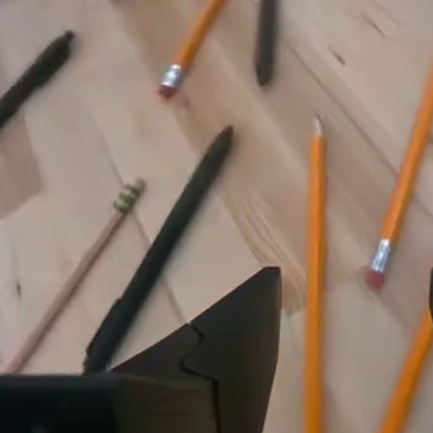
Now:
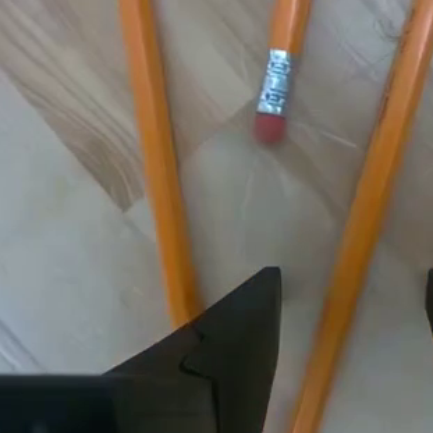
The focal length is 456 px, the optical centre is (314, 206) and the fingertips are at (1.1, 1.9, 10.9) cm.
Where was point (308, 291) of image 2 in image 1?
[386, 384]
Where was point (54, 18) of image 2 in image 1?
[274, 215]
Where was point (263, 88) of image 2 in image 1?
[375, 258]
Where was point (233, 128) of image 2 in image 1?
[355, 278]
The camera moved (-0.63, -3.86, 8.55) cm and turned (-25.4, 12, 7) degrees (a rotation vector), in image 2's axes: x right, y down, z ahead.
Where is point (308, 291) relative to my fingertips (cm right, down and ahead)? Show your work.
In image 1: (386, 384)
Lens distortion: small
With the camera's turn undone = (386, 384) rotated by (25.4, -12, -7) degrees = (295, 169)
Shift in y = 169 - 291 = -122 px
Pixels from centre = 169 - 206 = -37 px
Depth = (focal length · move down - pixels from centre · move ahead) / shift = (456 · (-3.86) - (-37) · 8.55) / (-122) = (-1760.16 - (-316.35)) / (-122) = -1443.81 / (-122) = 11.8 cm
Right of the camera = (x - centre x) · depth / focal length = (308 - 314) · 11.8 / 456 = -0.2 cm
Down from the camera = (y - centre y) · depth / focal length = (291 - 206) · 11.8 / 456 = 2.2 cm
Offset = (right, down, depth) - fingertips = (-0.2, 2.2, 11.8) - (1.1, 1.9, 10.9) = (-1.3, 0.3, 0.9) cm
Between the fingers? maybe
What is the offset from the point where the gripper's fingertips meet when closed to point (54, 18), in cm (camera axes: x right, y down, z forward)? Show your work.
In image 1: (274, 215)
Lens distortion: small
With the camera's turn undone = (274, 215) rotated by (25.4, -12, -7) degrees = (152, 8)
Shift in x = 152 - 54 = 98 px
Pixels from centre = 152 - 314 = -162 px
Depth = (focal length · move right - pixels from centre · move ahead) / shift = (456 · (-0.63) - (-162) · 8.55) / 98 = (-287.28 - (-1385.1)) / 98 = 1097.82 / 98 = 11.2 cm
Right of the camera = (x - centre x) · depth / focal length = (54 - 314) · 11.2 / 456 = -6.4 cm
Down from the camera = (y - centre y) · depth / focal length = (18 - 206) · 11.2 / 456 = -4.6 cm
Offset = (right, down, depth) - fingertips = (-6.4, -4.6, 11.2) - (1.1, 1.9, 10.9) = (-7.5, -6.5, 0.3) cm
Between the fingers? no
